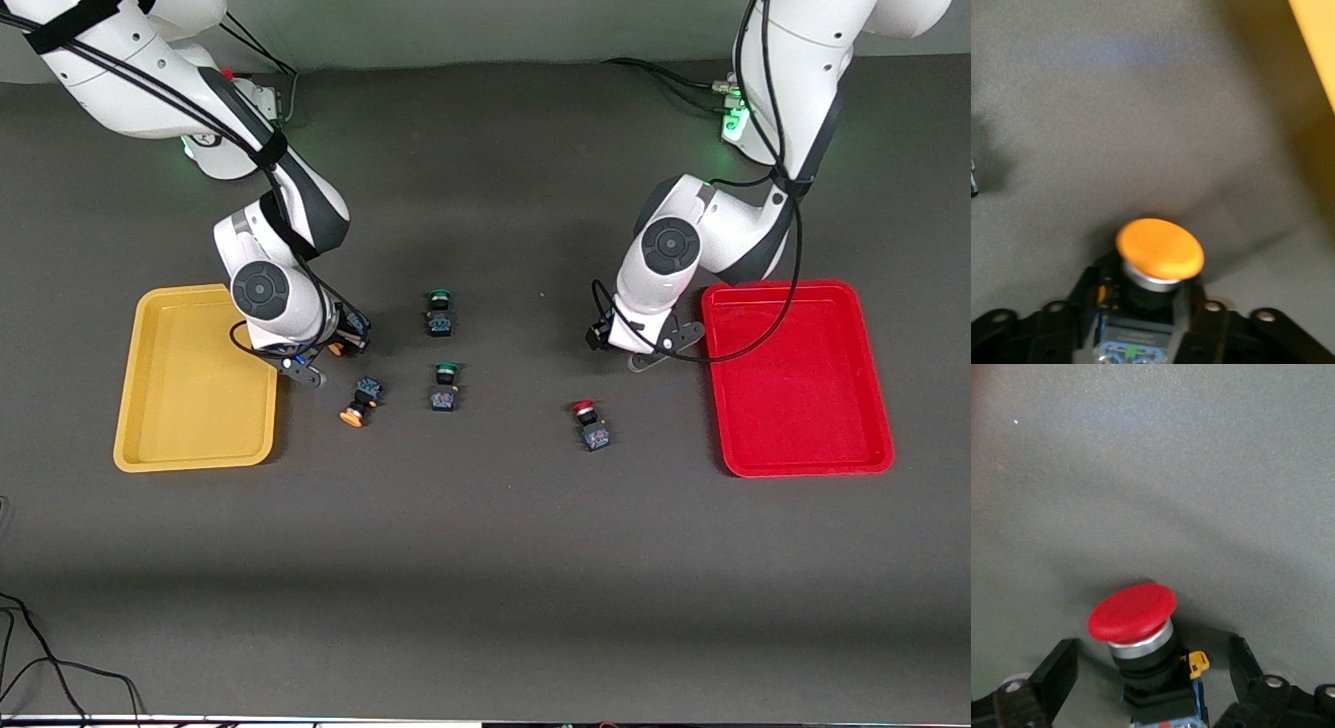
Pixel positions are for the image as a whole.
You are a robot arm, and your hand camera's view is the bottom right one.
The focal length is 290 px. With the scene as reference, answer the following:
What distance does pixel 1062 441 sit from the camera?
0.434 feet

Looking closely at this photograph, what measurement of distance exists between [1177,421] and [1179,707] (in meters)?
0.12

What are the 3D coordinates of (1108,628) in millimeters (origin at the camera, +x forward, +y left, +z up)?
(116, 17, -33)

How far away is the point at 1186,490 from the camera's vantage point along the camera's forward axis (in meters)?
0.13

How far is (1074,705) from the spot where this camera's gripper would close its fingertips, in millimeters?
51

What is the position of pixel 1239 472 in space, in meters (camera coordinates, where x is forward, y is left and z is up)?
(0.128, -0.038, 0.033)

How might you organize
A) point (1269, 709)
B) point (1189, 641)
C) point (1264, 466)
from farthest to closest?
1. point (1189, 641)
2. point (1264, 466)
3. point (1269, 709)

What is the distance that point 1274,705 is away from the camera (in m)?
0.09

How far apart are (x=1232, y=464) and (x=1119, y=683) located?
0.413 ft

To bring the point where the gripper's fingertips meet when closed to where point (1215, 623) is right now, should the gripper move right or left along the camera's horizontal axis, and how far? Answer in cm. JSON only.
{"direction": "right", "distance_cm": 3.1}

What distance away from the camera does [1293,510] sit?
129 mm

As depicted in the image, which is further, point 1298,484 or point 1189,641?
point 1189,641

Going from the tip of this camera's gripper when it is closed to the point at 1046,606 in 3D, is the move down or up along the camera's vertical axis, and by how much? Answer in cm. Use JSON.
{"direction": "up", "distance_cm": 3.3}

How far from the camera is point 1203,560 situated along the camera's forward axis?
139 millimetres

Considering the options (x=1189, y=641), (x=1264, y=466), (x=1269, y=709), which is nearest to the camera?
(x=1269, y=709)

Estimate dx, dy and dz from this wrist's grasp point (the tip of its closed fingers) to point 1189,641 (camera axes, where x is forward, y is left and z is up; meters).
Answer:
(-0.015, -0.018, 0.015)

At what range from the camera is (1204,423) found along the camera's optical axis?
12.4cm

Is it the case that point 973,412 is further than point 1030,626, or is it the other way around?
point 1030,626

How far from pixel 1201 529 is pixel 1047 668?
89 millimetres

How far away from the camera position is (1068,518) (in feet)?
0.46

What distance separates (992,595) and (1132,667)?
84mm

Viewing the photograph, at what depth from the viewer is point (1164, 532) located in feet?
0.45

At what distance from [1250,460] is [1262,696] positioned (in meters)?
0.09

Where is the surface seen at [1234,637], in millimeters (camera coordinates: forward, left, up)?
(144, -41, -46)

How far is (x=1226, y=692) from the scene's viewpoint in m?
0.15

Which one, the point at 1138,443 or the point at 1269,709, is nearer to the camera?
the point at 1269,709

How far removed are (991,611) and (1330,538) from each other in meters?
0.17
